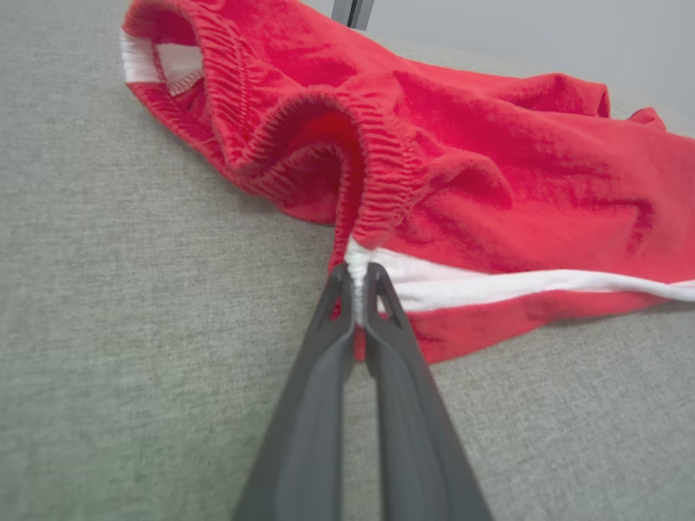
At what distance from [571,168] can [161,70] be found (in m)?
0.178

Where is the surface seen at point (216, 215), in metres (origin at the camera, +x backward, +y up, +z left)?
(-0.133, 0.017, 0.049)

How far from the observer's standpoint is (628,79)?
76.1 cm

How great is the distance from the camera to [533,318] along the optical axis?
0.446 ft

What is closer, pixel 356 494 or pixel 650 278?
pixel 356 494

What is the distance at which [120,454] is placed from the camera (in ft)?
0.295

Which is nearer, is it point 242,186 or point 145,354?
point 145,354

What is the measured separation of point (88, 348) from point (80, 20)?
206 millimetres

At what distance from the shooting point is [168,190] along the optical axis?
5.33 inches

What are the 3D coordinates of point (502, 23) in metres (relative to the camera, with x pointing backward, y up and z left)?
(-0.614, 0.439, -0.286)

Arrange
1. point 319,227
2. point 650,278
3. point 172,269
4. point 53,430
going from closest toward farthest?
point 53,430 → point 172,269 → point 319,227 → point 650,278

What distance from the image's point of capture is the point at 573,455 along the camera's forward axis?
117 mm

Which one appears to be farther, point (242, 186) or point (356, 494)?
point (242, 186)

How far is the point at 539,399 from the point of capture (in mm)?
124

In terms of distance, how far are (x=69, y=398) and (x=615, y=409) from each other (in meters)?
0.179

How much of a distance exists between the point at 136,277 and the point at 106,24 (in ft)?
0.599

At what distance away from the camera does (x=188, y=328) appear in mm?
109

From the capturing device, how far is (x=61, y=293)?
0.350 ft

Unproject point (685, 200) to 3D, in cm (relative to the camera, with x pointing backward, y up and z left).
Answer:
(-16.7, 3.1, -17.5)

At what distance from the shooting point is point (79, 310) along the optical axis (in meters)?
0.105

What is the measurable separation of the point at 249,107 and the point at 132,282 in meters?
0.071

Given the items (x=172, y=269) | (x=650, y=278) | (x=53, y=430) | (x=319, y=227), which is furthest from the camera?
(x=650, y=278)

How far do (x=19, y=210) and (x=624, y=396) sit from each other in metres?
0.230
